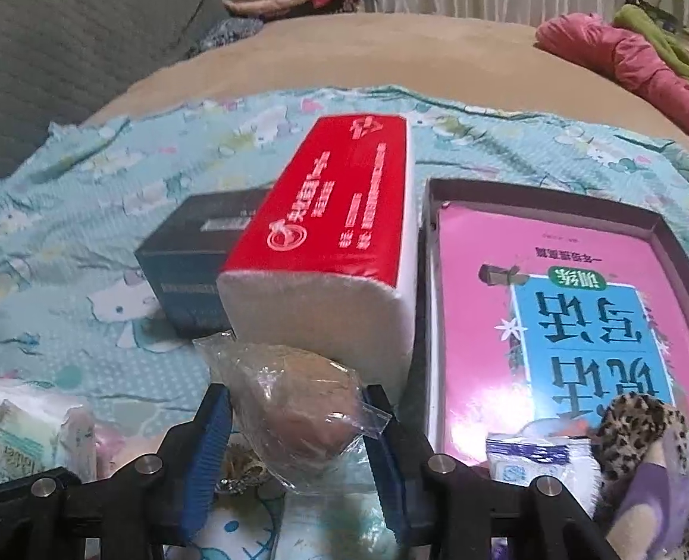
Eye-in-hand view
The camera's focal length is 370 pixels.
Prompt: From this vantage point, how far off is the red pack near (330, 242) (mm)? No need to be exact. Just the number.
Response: 140

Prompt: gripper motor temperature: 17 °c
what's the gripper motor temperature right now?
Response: the gripper motor is at 17 °c.

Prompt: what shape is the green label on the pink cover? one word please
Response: oval

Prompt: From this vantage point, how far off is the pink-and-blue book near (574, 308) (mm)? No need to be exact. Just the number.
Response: 207

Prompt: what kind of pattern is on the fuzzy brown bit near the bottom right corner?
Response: leopard print spots

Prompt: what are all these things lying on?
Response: they're on a light blue sheet with a cartoon print.

